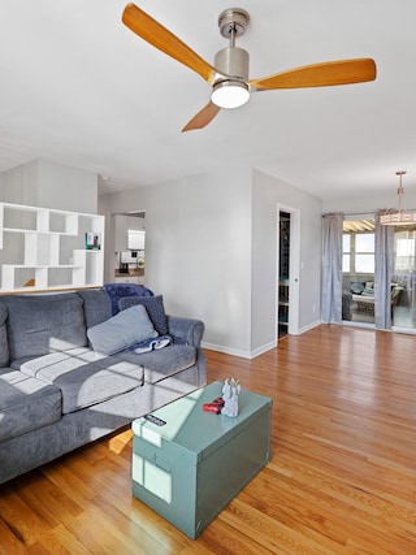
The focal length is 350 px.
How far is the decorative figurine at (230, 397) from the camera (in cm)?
196.2
